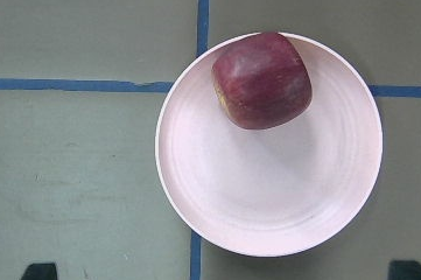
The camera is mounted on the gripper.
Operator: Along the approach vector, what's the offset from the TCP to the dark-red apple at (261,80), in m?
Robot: 0.270
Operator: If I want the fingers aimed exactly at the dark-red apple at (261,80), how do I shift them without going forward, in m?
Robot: 0.043 right / 0.032 up
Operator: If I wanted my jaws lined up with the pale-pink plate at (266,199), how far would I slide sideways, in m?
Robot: 0.059 right
